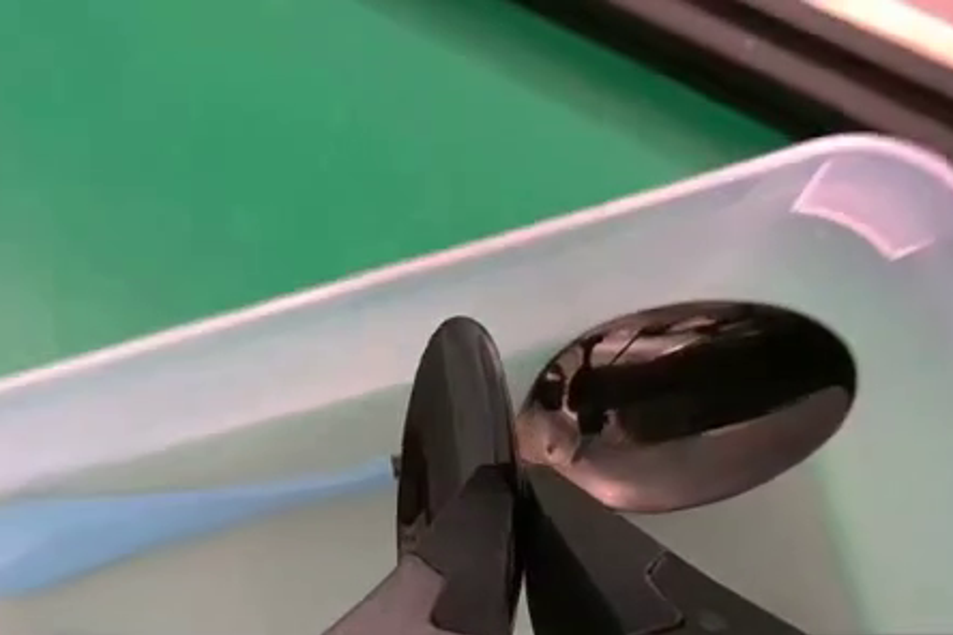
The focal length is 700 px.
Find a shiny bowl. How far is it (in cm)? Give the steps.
Location: (702, 408)
Edges: (666, 305), (705, 503)
Size in pixels = √((705 − 666)² + (503 − 305)²) = 202 px
Physical size ≈ 3.8 cm
Depth = focal length × physical size / size in pixels = 700 × 3.8 / 202 = 13.2 cm
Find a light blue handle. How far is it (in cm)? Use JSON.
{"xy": [147, 526], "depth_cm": 17.2}
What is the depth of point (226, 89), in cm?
19.2
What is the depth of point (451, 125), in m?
0.18
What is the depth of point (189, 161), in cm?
19.1
